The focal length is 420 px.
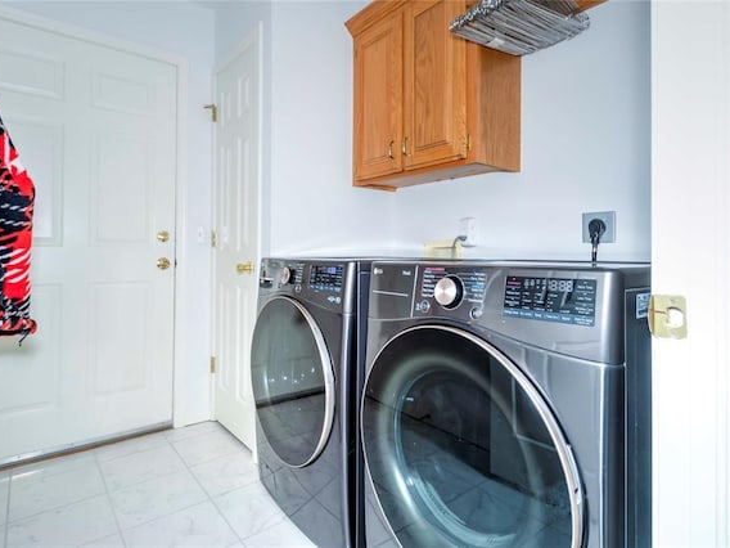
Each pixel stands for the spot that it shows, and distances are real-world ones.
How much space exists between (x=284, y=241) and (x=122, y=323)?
1.02 meters

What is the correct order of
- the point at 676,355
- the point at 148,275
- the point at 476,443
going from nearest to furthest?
1. the point at 676,355
2. the point at 476,443
3. the point at 148,275

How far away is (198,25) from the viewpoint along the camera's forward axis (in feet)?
7.79

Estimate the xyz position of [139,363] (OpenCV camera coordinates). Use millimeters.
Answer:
(-1192, 473, 2236)

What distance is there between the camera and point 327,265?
133 centimetres

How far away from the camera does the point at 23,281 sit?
1.02 metres

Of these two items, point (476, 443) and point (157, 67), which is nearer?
point (476, 443)

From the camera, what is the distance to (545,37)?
1.40m

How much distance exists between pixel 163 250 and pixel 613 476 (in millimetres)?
2246

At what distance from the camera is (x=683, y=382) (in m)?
0.67

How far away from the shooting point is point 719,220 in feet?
2.06

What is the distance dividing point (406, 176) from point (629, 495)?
1429 millimetres

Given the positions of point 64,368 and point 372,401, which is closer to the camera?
point 372,401

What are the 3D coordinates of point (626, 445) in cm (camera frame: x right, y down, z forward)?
(45, 30, 72)

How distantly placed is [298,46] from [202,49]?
2.68 feet

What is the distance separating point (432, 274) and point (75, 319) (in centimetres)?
191

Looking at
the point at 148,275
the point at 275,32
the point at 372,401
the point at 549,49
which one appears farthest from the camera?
the point at 148,275

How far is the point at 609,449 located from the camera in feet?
2.26

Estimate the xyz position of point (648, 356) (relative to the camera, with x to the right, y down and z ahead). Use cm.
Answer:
(53, 15, 77)

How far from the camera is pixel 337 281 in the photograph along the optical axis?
127 centimetres

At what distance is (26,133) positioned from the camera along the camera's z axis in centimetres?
192

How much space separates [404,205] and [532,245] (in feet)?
2.56

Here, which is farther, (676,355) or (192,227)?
(192,227)
